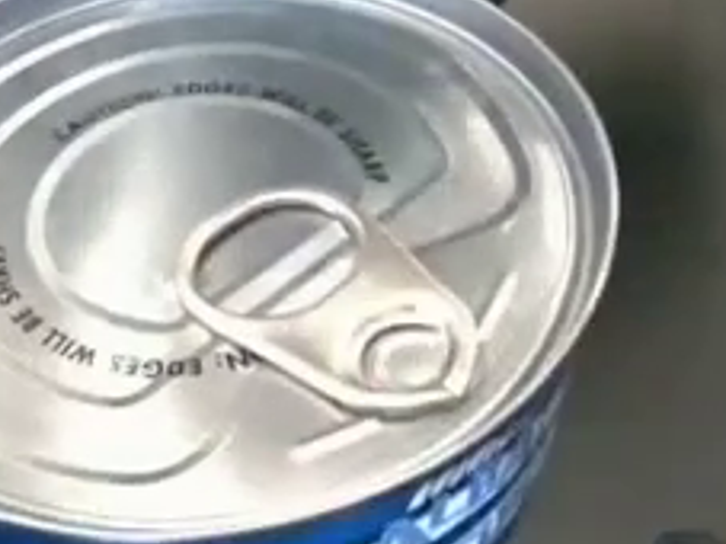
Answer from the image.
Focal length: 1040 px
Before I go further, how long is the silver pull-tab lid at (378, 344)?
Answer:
approx. 2.9 centimeters
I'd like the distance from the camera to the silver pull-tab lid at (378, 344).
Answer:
approx. 9.1 centimeters
